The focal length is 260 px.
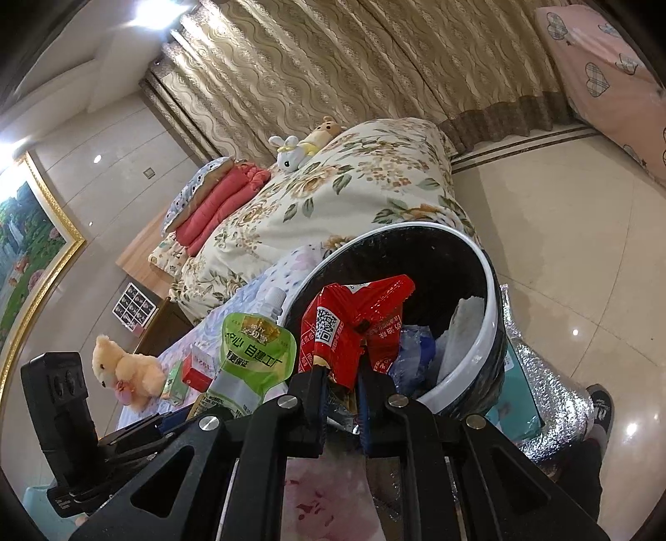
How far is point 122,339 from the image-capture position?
1165mm

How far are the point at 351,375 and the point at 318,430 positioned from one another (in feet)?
0.109

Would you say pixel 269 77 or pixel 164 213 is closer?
pixel 269 77

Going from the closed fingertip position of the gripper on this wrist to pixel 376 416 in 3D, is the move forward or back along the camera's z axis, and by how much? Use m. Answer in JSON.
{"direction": "back", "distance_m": 0.055}

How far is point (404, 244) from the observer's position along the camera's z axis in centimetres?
26.5

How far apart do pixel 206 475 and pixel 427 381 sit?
7.98 inches

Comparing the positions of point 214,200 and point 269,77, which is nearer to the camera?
point 214,200

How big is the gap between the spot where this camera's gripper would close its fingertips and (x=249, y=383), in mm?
86

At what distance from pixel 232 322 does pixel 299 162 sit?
1.000 m

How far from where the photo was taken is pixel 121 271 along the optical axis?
4.143 ft

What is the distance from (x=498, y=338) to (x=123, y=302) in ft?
5.784

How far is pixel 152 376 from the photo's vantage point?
43.3 cm

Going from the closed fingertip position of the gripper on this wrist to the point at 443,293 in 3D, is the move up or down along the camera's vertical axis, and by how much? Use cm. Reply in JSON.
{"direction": "up", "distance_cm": 2.8}

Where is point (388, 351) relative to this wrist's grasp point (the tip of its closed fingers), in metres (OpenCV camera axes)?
(0.026, -0.001, 0.006)

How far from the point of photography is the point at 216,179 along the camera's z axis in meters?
1.121

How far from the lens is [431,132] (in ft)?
3.374

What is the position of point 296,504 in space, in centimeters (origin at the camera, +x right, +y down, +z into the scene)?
(-3.3, 17.3, 14.5)

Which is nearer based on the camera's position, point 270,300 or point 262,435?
point 262,435

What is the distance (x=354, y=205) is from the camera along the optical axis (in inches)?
25.20

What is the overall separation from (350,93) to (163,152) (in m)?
1.651

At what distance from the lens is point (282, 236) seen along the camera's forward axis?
2.604ft

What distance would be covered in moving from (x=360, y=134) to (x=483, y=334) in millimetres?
919

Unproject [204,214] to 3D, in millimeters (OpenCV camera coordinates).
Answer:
(-707, -375, 1181)

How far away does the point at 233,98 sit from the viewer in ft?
4.635

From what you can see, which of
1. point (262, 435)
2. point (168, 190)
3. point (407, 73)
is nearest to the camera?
point (262, 435)

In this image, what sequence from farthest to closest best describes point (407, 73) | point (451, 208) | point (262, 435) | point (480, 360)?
point (407, 73)
point (451, 208)
point (480, 360)
point (262, 435)

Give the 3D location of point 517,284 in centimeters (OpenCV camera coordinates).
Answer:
(53.8, -0.3, 63.9)
